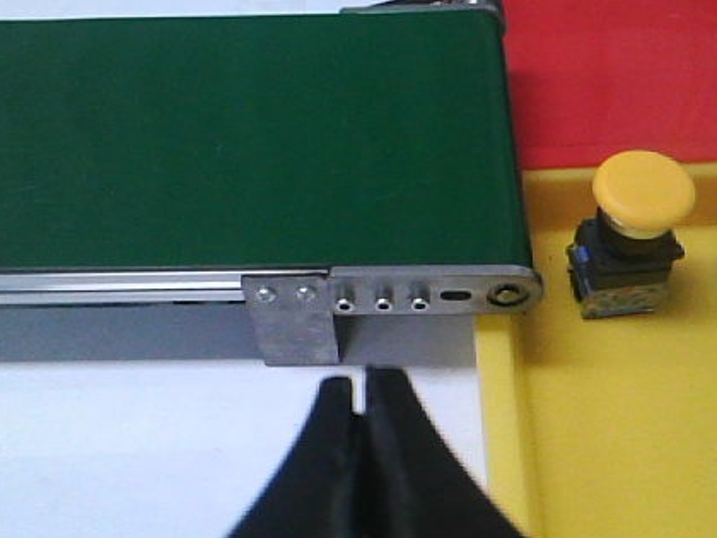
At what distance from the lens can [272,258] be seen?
1.048 feet

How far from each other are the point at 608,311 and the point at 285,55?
0.185 m

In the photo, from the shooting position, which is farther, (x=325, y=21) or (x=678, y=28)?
(x=678, y=28)

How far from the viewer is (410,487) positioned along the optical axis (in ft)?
0.276

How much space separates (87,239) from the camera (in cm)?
32.8

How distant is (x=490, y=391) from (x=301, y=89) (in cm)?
15.4

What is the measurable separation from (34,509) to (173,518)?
0.183ft

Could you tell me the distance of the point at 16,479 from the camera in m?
0.350

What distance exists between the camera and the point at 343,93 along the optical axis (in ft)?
1.205

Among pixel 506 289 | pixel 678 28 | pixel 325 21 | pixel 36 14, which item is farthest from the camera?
pixel 36 14

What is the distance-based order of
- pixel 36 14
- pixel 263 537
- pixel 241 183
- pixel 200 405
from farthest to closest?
1. pixel 36 14
2. pixel 200 405
3. pixel 241 183
4. pixel 263 537

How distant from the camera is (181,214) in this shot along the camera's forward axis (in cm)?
33.3

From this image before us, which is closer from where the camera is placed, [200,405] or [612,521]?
[612,521]

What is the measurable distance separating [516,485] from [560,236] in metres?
0.139

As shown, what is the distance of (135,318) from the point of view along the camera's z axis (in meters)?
0.390

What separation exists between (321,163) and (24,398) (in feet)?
0.541

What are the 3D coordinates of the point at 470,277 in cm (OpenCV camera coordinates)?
(4.1, 0.3, 31.2)

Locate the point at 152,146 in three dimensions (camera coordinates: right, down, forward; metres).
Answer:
(-0.087, -0.052, 0.355)

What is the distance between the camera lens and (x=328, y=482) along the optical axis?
0.086 m

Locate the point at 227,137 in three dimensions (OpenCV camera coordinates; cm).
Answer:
(-5.6, -5.6, 35.5)

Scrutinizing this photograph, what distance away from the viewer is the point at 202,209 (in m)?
0.334

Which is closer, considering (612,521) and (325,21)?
(612,521)

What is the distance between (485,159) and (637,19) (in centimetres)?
21.2
